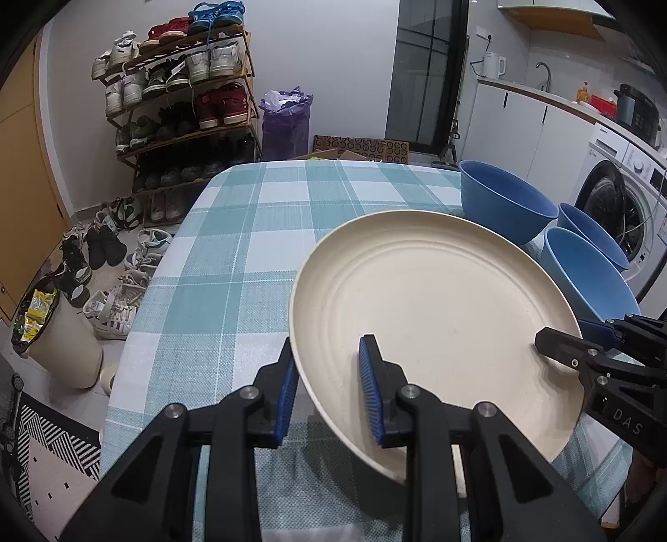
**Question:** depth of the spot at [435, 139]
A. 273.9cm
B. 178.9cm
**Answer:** B. 178.9cm

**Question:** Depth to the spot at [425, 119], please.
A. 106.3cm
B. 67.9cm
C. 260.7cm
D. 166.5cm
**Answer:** D. 166.5cm

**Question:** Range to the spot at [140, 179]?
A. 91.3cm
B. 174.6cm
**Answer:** A. 91.3cm

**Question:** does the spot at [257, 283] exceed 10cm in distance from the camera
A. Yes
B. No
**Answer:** A. Yes

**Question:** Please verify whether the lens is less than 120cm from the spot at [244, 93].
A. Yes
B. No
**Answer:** A. Yes

